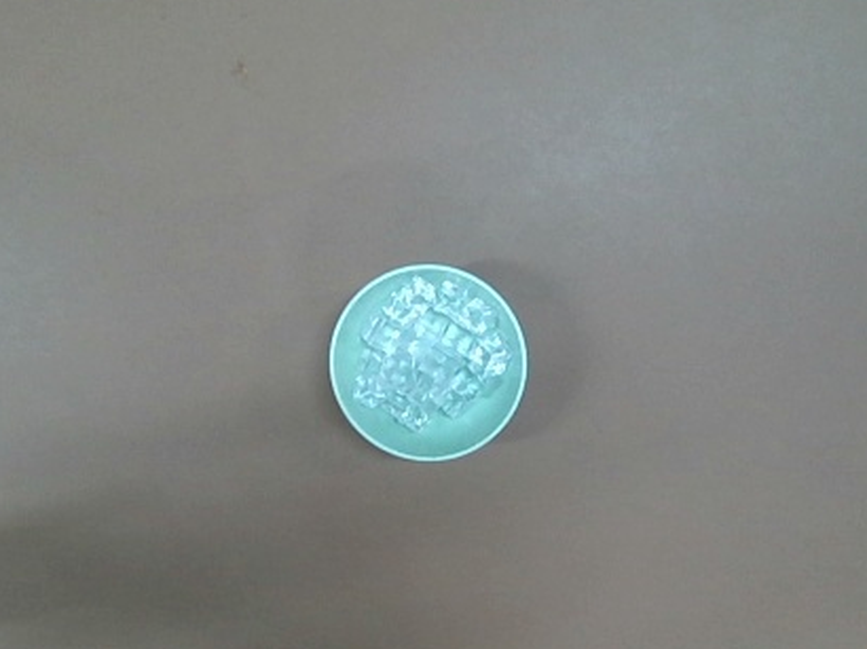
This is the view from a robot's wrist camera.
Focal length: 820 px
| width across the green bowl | 5.3 inches |
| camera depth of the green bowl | 22.7 inches |
